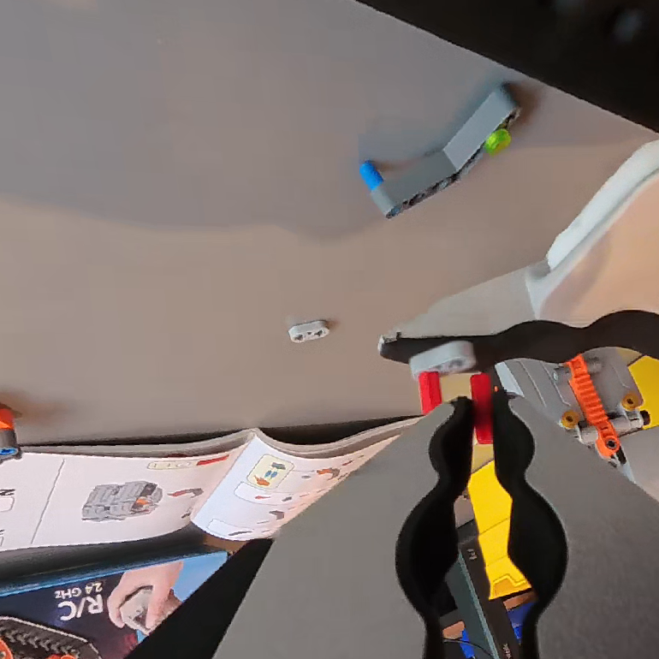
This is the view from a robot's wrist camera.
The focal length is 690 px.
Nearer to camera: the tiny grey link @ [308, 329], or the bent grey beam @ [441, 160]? the bent grey beam
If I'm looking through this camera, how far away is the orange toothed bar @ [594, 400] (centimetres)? 30.1 cm
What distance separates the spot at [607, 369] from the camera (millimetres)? 317 mm
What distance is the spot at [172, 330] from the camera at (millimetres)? 272 mm
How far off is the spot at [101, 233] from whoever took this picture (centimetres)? 22.2 cm
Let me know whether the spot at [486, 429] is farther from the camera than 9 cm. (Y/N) Y
